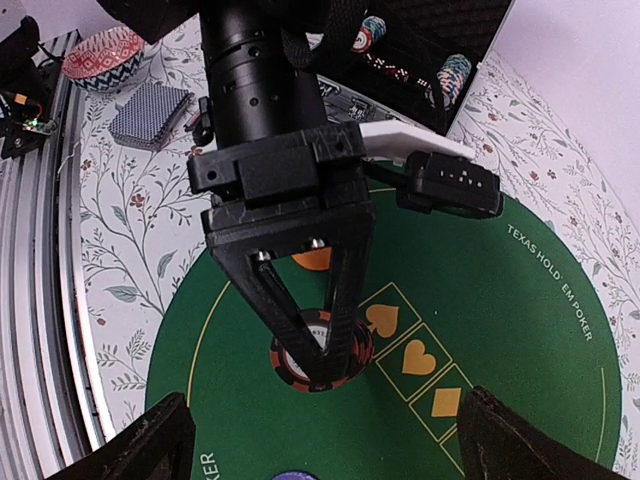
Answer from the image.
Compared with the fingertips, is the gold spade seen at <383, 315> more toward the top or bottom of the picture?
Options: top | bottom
top
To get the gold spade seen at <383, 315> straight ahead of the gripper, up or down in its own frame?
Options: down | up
down
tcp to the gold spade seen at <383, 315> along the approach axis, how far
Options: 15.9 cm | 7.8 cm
15.9 cm
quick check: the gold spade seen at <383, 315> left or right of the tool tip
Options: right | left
right
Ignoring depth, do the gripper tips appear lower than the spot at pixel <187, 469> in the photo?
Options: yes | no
no
